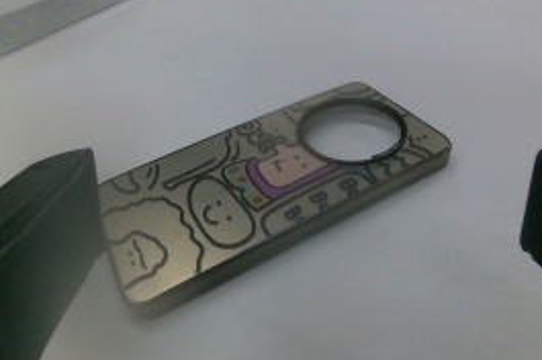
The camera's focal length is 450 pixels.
the grey phone case located at (226,201) maximum length ... 17 centimeters
distance from camera to the grey phone case located at (226,201) ... 20 centimeters
